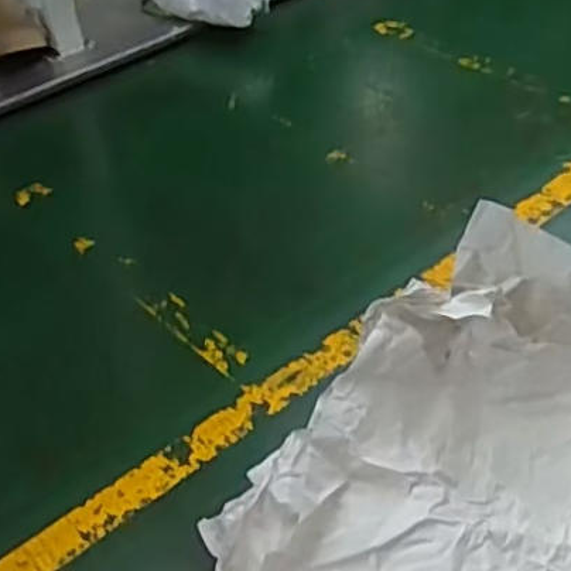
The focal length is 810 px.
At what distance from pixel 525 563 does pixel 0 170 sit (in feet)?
2.719

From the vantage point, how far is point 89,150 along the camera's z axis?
1126 mm

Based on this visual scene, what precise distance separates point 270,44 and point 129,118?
0.236 metres

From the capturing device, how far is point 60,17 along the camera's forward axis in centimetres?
108.7

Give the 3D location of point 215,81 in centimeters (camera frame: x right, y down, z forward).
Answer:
(-10.1, -29.4, 117.5)

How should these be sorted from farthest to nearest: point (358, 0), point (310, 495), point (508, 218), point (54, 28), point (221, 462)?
point (358, 0) > point (54, 28) > point (221, 462) > point (508, 218) > point (310, 495)

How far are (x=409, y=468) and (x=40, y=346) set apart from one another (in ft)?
1.997

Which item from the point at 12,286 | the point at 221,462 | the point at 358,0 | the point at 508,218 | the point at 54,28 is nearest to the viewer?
the point at 508,218

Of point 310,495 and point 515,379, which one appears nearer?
point 310,495

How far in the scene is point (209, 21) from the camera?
3.768ft

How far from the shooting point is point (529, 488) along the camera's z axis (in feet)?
1.653

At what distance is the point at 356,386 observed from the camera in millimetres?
493

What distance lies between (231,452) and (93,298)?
49.1 centimetres

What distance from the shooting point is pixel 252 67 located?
1.175m

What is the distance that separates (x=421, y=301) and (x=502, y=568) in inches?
6.47

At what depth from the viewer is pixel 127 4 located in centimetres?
119.7

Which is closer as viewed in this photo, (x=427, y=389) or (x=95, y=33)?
(x=427, y=389)

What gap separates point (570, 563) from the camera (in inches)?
18.59

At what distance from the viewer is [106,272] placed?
43.76 inches

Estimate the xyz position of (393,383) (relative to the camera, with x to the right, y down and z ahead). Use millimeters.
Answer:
(68, 62, 506)

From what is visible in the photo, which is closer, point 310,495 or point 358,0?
point 310,495

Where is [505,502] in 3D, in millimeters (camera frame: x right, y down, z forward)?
(134, 133, 493)

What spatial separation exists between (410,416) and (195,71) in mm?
788
